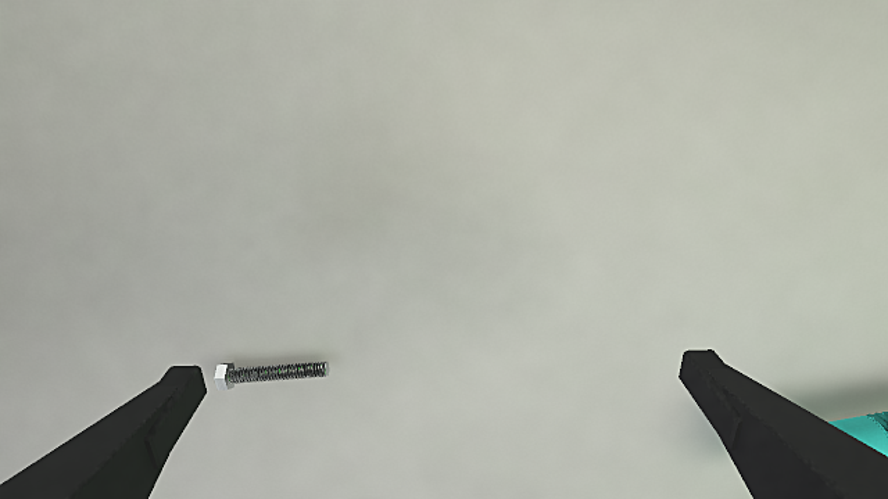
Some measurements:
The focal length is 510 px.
the bolt @ (267, 373) left/right of gripper	left
the point at (748, 45) left/right of gripper	right
the point at (39, 351) left/right of gripper	left
vertical error from the gripper's centerline to the bolt @ (267, 373), wrist view (inches)	down 1
the bolt @ (267, 373) depth value (inches)	6
fingers-to-point at (748, 45) vertical offset, tool frame (inches)	up 3
the point at (748, 45) camera distance (inches)	5
